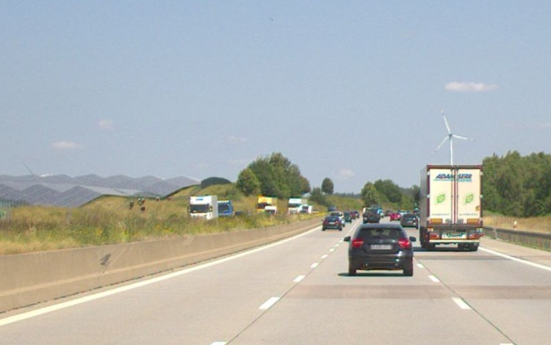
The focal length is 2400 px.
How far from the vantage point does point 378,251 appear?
63.2 meters

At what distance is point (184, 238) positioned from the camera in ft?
235

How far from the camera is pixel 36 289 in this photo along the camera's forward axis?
1615 inches

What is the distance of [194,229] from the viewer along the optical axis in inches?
3063

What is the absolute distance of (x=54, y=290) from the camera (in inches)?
1698

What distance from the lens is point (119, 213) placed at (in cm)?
6255

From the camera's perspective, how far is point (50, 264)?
1717 inches

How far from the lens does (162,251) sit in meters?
64.3
